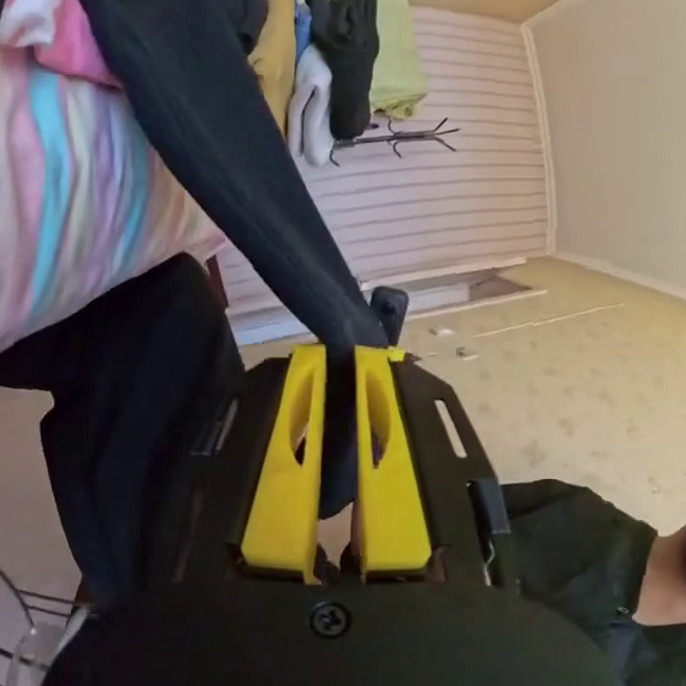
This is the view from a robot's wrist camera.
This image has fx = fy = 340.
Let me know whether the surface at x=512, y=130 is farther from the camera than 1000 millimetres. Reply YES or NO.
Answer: YES
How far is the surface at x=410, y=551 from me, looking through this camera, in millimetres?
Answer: About 60 millimetres.
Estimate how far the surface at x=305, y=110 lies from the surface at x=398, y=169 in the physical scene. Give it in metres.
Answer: Straight line: 1.765 metres.
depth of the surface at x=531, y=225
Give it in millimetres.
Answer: Somewhere near 2483 millimetres.
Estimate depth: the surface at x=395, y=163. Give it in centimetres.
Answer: Somewhere near 209.6 centimetres.
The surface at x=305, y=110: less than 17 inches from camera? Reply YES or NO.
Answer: NO
